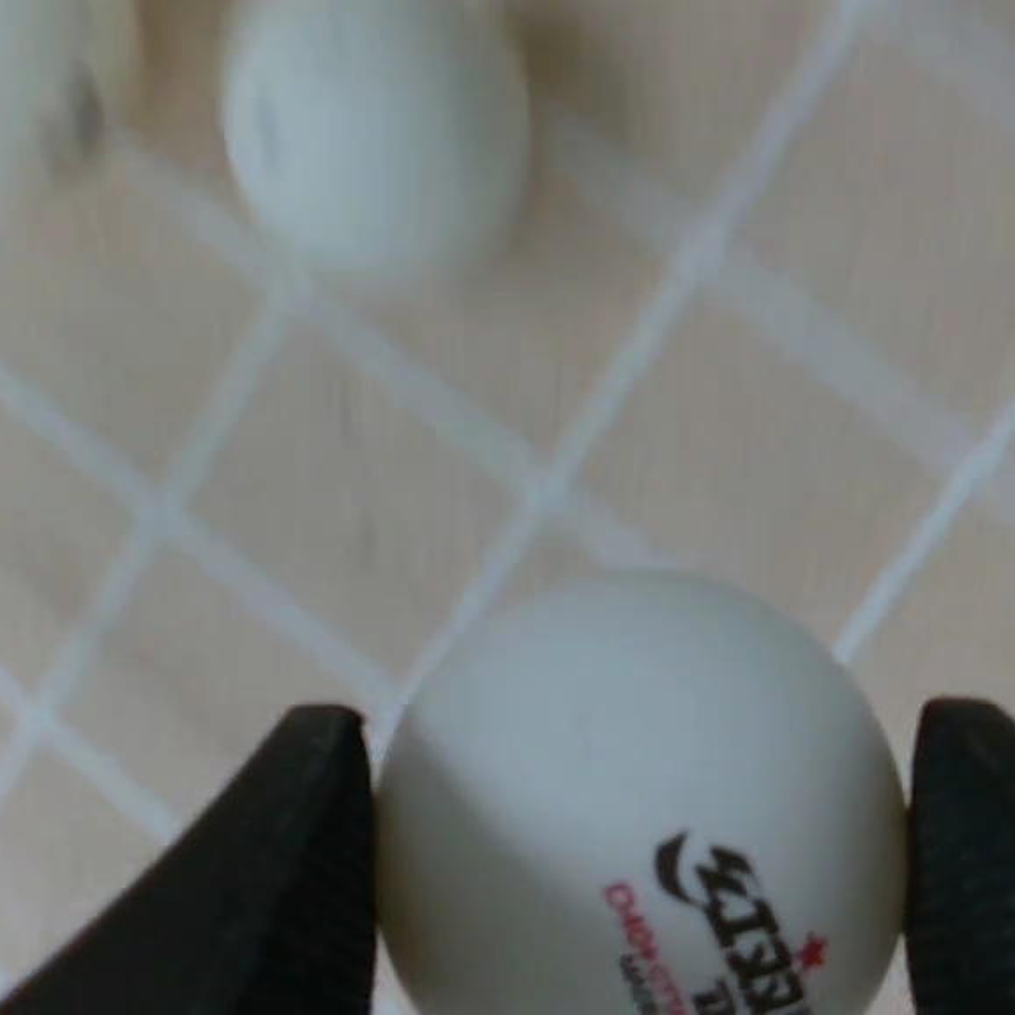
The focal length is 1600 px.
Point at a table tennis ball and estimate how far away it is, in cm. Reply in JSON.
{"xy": [639, 791], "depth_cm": 10.3}
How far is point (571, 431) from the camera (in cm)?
23.2
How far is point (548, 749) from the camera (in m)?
0.105
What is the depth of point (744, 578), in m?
0.230
